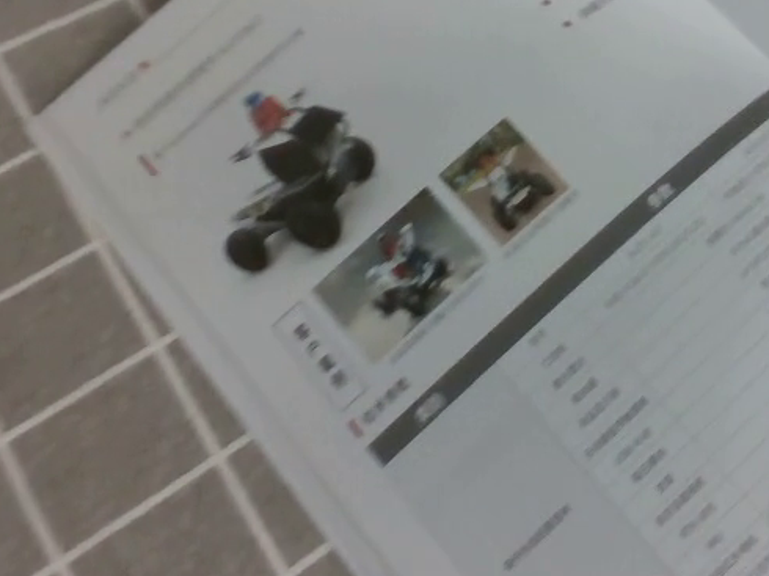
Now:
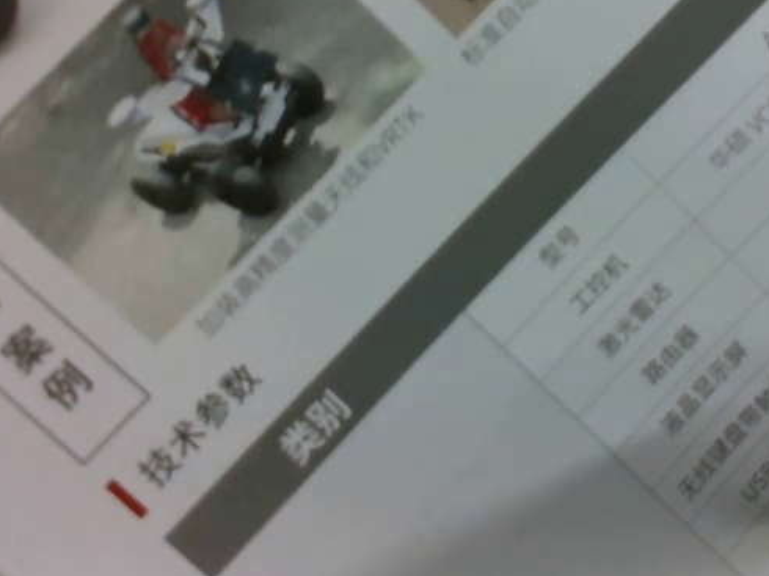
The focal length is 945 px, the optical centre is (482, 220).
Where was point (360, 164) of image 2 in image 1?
[459, 296]
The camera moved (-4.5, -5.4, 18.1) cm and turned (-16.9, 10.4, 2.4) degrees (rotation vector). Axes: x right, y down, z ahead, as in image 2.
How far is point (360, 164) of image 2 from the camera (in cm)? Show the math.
Same point in image 1: (459, 296)
Lens distortion: small
Without the rotation = (459, 296) rotated by (16.9, -10.4, -2.4) degrees = (279, 17)
Shift in y = 17 - 164 = -147 px
Pixels from centre = 17 - 220 = -203 px
Depth = (focal length * move down - pixels from centre * move ahead) / shift = (945 * (-5.4) - (-203) * 18.1) / (-147) = (-5103 - (-3674.3)) / (-147) = -1428.7 / (-147) = 9.7 cm
